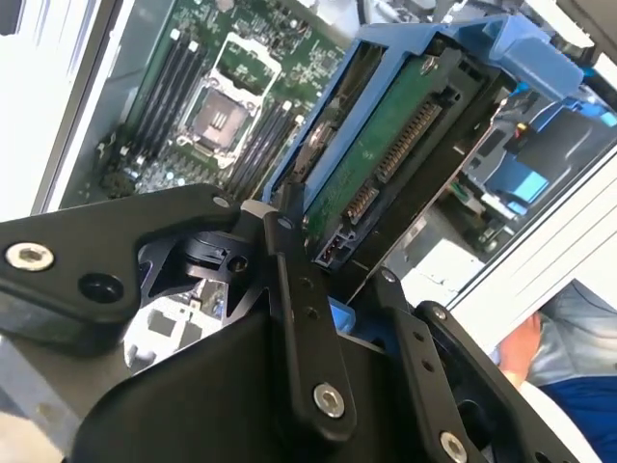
1. From the camera, how far is the spot at (214,435)?
5.9 cm
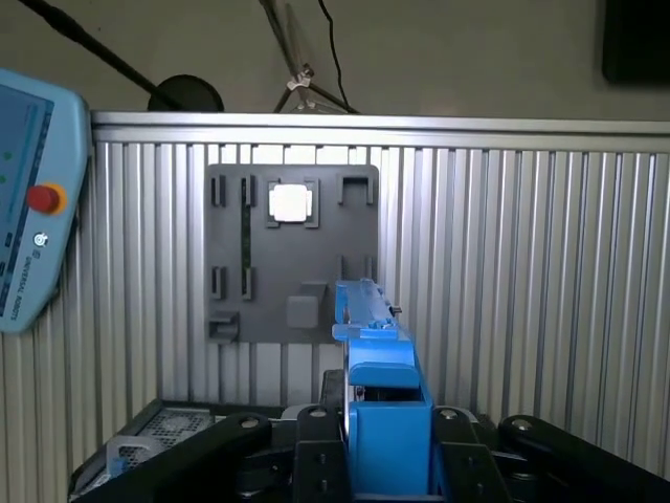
2. From the camera, how far is the spot at (311,218)?
48.6 cm
